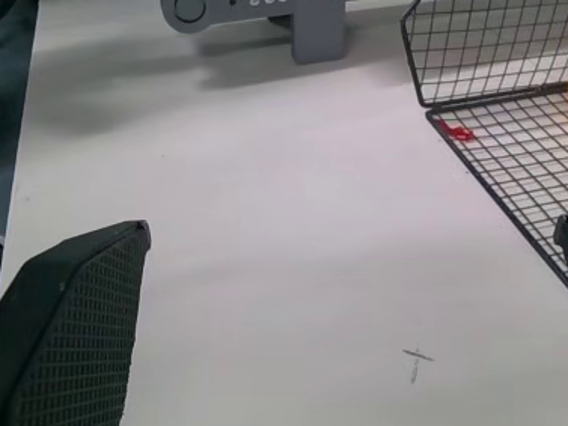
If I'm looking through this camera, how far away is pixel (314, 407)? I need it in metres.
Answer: 0.25 m
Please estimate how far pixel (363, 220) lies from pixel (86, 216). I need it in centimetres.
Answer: 16 cm
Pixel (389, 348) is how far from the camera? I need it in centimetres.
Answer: 27 cm
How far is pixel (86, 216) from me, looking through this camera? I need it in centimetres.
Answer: 35 cm
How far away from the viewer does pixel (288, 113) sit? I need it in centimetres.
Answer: 42 cm
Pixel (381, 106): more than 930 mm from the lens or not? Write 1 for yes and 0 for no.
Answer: 0
